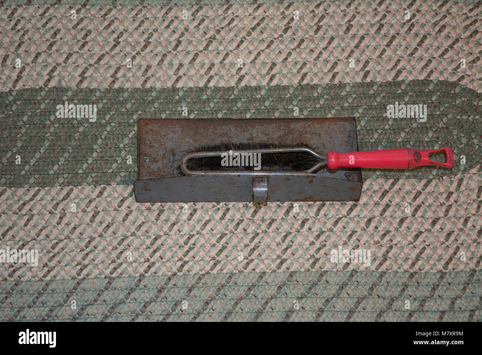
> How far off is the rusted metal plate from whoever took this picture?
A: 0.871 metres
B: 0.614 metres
A
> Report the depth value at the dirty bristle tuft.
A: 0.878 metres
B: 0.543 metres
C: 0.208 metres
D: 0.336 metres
A
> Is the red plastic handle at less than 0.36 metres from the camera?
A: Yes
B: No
B
